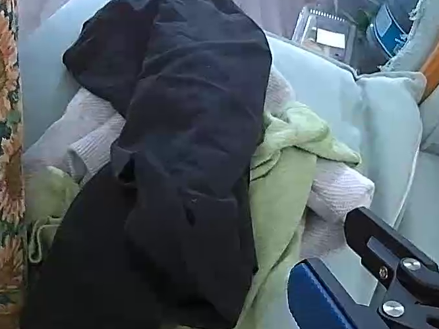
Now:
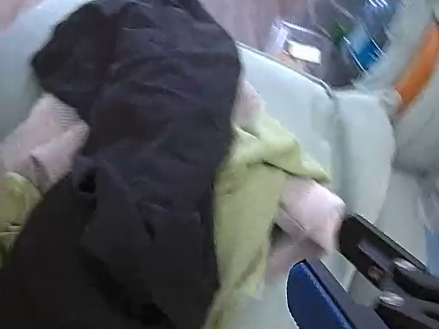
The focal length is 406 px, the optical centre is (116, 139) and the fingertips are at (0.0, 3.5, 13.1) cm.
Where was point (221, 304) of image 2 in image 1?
[258, 288]
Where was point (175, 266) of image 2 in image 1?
[214, 250]
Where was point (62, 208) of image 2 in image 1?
[104, 198]
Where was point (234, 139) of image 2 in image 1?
[267, 126]
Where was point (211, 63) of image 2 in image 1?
[241, 53]
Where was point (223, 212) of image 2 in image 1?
[259, 196]
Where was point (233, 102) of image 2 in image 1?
[265, 91]
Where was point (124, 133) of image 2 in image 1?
[160, 123]
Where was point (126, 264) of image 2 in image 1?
[167, 250]
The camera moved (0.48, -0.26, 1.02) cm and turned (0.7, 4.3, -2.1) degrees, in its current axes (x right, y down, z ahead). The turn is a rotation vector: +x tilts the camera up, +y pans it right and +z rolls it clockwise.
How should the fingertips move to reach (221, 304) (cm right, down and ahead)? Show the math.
In image 1: (258, 288)
Lens distortion: too large to triangulate
Estimated depth ≈ 26.5 cm
Right of the camera ≈ 7.5 cm
Down from the camera ≈ 11.8 cm
From the fingertips = (right, down, depth) − fingertips = (7.5, 11.8, 26.5) − (0.0, 3.5, 13.1) = (7.5, 8.3, 13.4) cm
Would the fingertips close on that exact spot? no
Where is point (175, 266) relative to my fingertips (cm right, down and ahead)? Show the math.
In image 1: (214, 250)
Lens distortion: small
Without the rotation = (214, 250) rotated by (-0.7, -4.3, 2.1) degrees = (178, 257)
Disparity in y = 257 − 266 = -9 px, too small to triangulate
Estimated depth ≈ 23.3 cm
Right of the camera ≈ 3.5 cm
Down from the camera ≈ 7.6 cm
From the fingertips = (right, down, depth) − fingertips = (3.5, 7.6, 23.3) − (0.0, 3.5, 13.1) = (3.5, 4.1, 10.2) cm
Would the fingertips close on that exact spot? no
